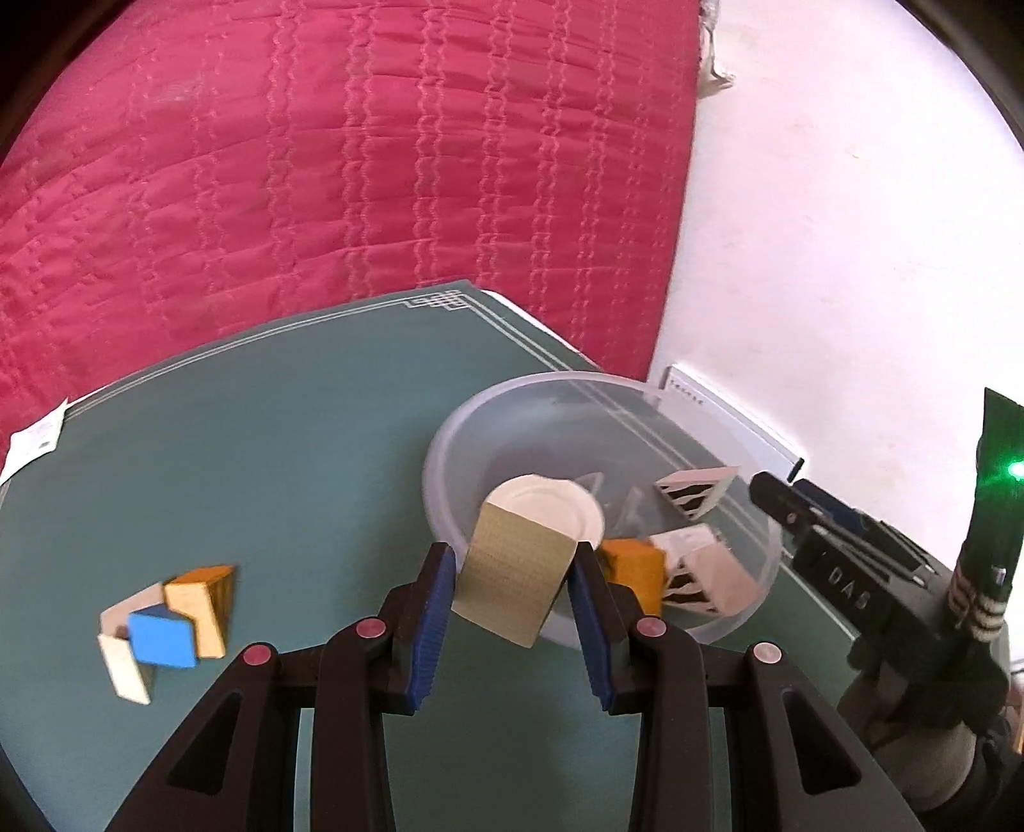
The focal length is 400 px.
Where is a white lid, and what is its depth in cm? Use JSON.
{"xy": [556, 505], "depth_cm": 22.0}
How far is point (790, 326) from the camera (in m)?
0.61
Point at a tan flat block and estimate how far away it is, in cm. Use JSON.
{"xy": [512, 569], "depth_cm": 11.0}
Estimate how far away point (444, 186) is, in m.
0.46
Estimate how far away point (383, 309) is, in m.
0.46
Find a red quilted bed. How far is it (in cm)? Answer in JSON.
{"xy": [320, 160], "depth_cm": 34.9}
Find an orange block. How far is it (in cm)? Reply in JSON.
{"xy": [633, 569], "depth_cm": 18.6}
